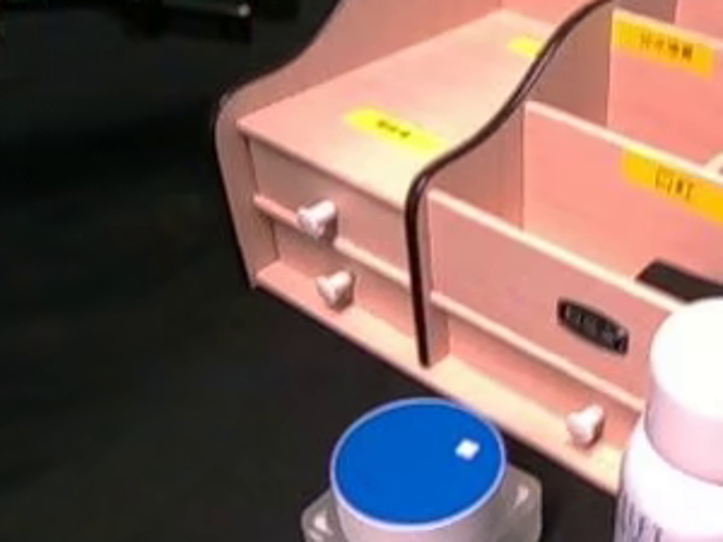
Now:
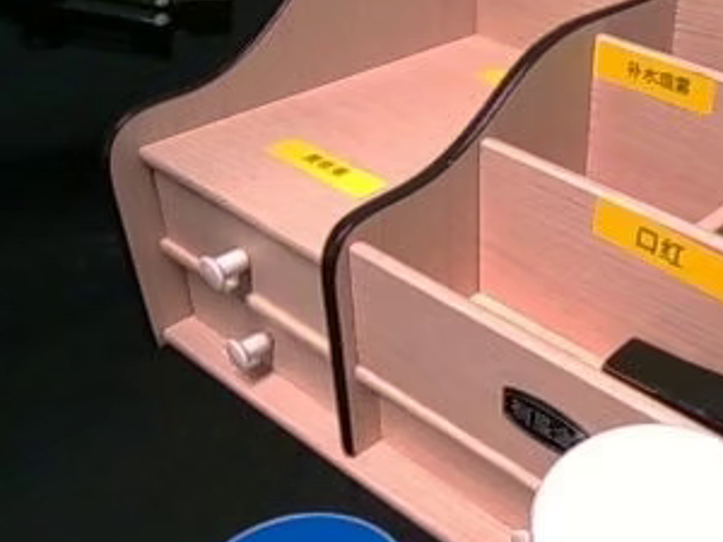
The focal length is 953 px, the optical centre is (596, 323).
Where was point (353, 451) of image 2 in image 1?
[428, 363]
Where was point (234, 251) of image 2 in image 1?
[323, 203]
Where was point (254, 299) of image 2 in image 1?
[339, 243]
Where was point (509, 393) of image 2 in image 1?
[563, 304]
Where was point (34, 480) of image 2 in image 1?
[170, 396]
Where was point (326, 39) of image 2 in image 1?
[380, 21]
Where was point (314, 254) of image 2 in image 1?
[396, 201]
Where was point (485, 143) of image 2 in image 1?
[527, 105]
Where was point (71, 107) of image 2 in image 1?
[135, 85]
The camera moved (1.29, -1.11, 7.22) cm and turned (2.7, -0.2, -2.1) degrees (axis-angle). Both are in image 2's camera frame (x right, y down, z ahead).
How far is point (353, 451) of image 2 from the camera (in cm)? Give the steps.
In image 1: (428, 363)
Lens distortion: small
Without the rotation = (428, 363) rotated by (-2.7, 0.2, 2.1) degrees = (429, 402)
Disparity in x = 429 − 353 = 76 px
Pixels from centre = 429 − 596 = -167 px
Depth = (focal length × move right − pixels from centre × move ahead) ÷ disparity = (953 × 1.29 − (-167) × 7.22) ÷ 76 = (1229.37 − (-1205.74)) ÷ 76 = 2435.11 ÷ 76 = 32.0 cm
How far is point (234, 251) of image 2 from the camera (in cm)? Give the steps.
In image 1: (323, 203)
Lens distortion: small
Without the rotation = (323, 203) rotated by (-2.7, 0.2, 2.1) degrees = (332, 239)
Disparity in x = 332 − 234 = 98 px
Pixels from centre = 332 − 596 = -264 px
Depth = (focal length × move right − pixels from centre × move ahead) ÷ disparity = (953 × 1.29 − (-264) × 7.22) ÷ 98 = (1229.37 − (-1906.08)) ÷ 98 = 3135.45 ÷ 98 = 32.0 cm
